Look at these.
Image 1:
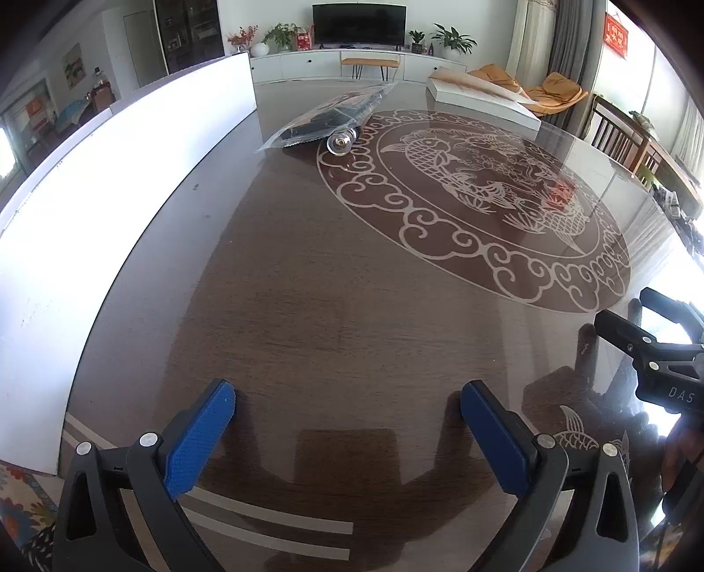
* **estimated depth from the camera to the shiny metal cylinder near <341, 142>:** 20.2 centimeters
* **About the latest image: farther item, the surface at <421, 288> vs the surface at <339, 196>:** the surface at <339, 196>
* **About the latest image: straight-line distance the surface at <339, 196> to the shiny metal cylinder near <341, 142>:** 6.4 centimeters
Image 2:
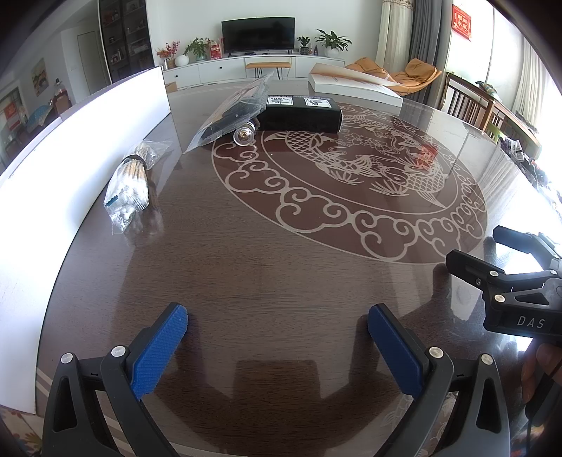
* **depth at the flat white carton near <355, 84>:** 35.3 centimeters
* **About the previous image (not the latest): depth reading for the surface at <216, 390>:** 9.5 centimeters
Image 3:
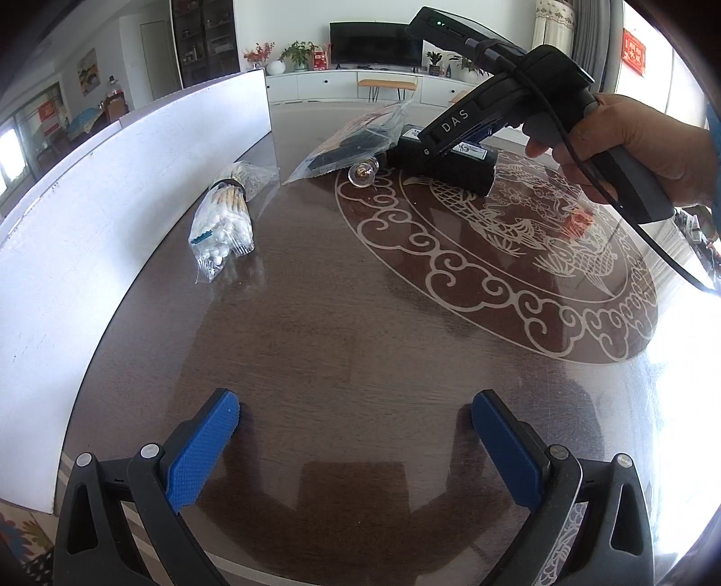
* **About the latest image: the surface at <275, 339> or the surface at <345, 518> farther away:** the surface at <275, 339>
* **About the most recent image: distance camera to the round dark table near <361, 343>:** 13.1 centimeters
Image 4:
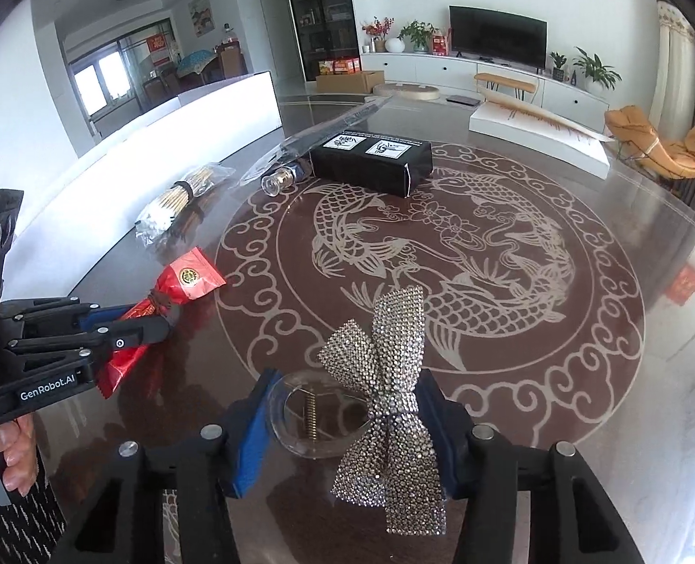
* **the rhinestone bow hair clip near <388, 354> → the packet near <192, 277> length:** 14.3 centimeters
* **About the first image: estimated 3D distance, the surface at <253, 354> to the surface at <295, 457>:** 5.2 centimeters
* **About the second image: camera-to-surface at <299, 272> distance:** 13.0 centimeters
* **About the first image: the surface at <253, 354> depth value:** 12.3 centimeters
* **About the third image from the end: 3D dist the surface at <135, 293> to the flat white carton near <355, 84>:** 51.7 centimeters
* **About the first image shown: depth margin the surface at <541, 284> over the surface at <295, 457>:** 4.4 centimeters
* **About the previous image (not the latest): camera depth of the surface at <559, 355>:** 12.4 centimeters
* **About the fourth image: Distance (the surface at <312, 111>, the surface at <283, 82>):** 420.2 centimeters
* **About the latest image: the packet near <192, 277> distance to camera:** 18.0 centimeters
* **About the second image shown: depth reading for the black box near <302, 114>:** 22.0 centimeters
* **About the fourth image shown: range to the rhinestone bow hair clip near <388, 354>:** 11.0 centimeters
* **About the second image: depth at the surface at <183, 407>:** 8.2 centimeters
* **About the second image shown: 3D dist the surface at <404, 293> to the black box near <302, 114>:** 21.5 centimeters
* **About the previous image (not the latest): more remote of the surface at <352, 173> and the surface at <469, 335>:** the surface at <352, 173>
